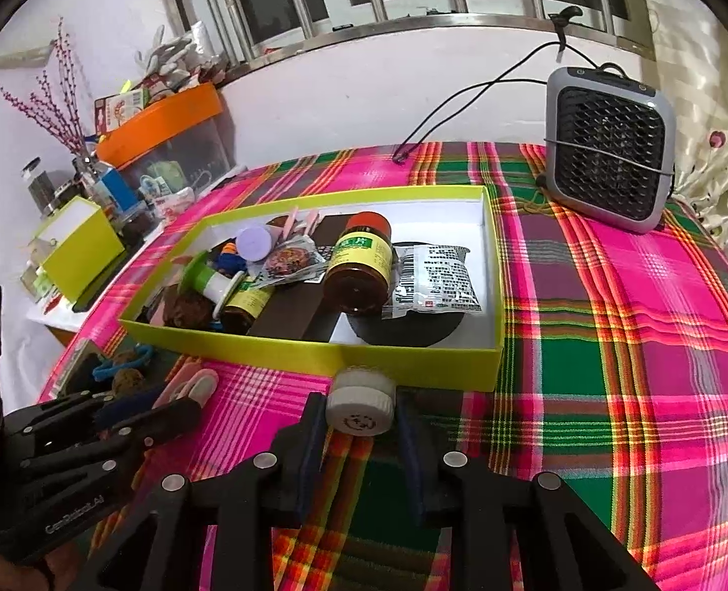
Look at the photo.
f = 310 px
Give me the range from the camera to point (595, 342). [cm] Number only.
13.5
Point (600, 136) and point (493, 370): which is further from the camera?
point (600, 136)
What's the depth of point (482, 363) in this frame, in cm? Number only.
11.8
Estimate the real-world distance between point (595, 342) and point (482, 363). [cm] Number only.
8.1
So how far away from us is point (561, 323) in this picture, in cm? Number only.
15.0
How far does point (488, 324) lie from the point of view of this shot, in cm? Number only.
16.0
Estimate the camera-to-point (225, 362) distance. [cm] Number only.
18.2
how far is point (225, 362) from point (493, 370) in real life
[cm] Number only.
15.7
